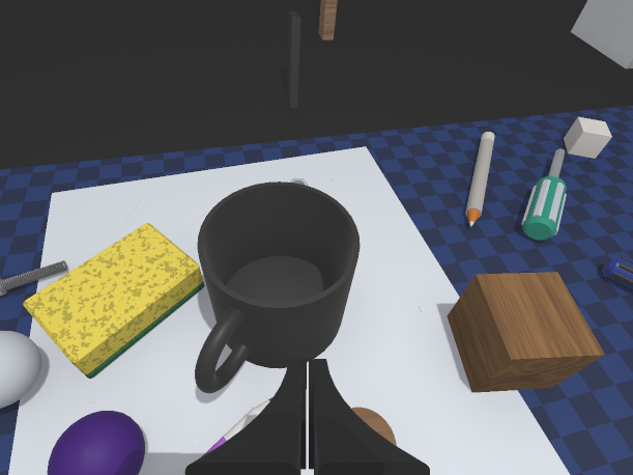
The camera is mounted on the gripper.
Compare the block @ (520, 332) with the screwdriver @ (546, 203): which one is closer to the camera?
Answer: The block is closer to the camera.
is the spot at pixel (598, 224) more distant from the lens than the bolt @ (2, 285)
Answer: Yes.
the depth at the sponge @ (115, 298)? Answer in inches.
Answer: I'd say 9.5 in.
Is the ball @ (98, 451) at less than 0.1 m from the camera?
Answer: No.
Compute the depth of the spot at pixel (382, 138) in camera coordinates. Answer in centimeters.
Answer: The depth is 41.9 cm.
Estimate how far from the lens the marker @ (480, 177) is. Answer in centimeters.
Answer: Close to 36.8 cm.
